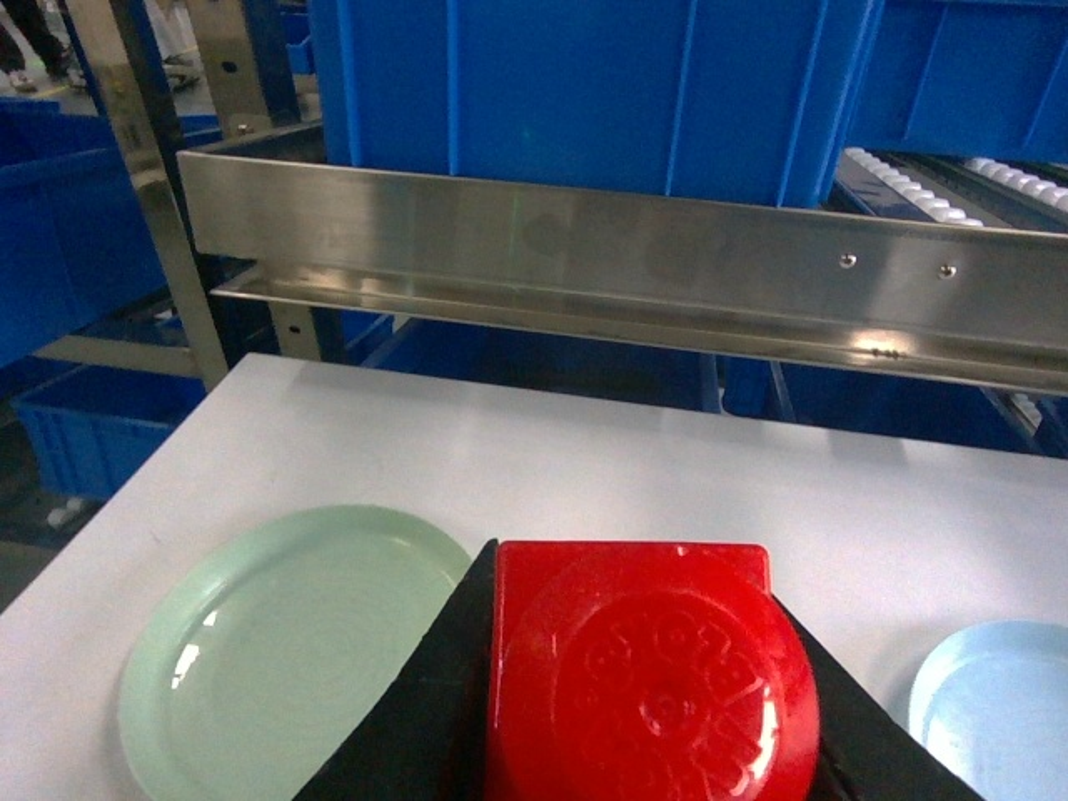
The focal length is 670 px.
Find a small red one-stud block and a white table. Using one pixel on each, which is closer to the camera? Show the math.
Small red one-stud block: at (643, 661), depth: about 6.4 cm
White table: at (551, 449), depth: about 48.9 cm
Comparison: 6.4 < 48.9
Closer to the camera: small red one-stud block
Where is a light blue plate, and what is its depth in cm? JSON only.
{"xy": [1002, 711], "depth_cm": 34.0}
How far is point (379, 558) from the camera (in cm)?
40.4
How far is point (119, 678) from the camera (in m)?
0.340
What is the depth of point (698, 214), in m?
0.400
